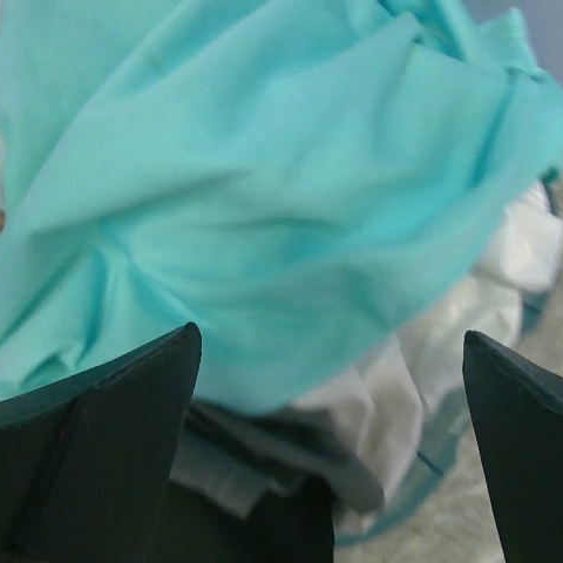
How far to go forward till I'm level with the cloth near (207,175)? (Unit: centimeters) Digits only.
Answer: 5.0
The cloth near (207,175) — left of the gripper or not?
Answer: yes
